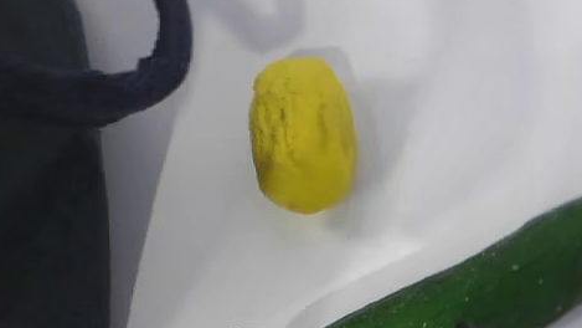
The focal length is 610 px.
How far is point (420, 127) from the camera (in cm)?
28.3
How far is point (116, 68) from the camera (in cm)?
31.5
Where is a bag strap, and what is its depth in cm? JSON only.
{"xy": [103, 107], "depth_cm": 15.9}
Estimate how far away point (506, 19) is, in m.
0.297
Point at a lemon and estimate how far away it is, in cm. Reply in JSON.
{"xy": [304, 144], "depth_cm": 24.1}
